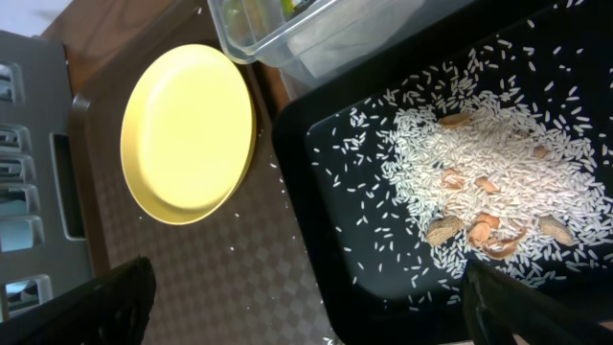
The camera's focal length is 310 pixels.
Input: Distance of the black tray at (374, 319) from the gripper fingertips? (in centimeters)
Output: 17.2 cm
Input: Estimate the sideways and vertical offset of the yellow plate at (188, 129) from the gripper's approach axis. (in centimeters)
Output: left: 12.5 cm, then down: 2.6 cm
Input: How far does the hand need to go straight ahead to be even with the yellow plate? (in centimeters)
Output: 24.7 cm
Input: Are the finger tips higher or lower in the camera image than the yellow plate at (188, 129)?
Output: lower
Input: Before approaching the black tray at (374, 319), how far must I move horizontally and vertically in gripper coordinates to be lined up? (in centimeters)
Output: right: 5.3 cm, then down: 13.1 cm
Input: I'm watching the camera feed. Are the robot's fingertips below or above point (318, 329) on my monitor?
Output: above
